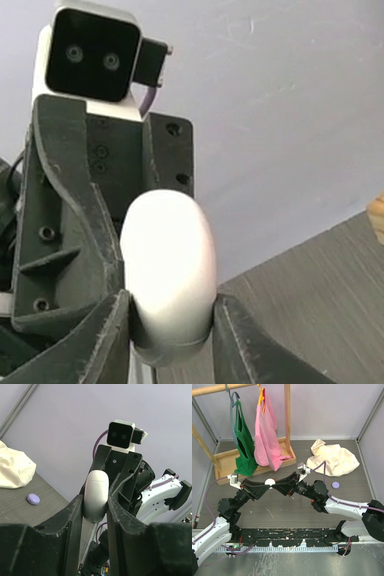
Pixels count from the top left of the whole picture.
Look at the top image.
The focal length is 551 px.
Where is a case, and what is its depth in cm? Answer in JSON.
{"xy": [166, 265], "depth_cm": 13.5}
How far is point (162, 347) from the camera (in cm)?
13.8
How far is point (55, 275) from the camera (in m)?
0.22
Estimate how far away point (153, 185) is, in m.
0.23
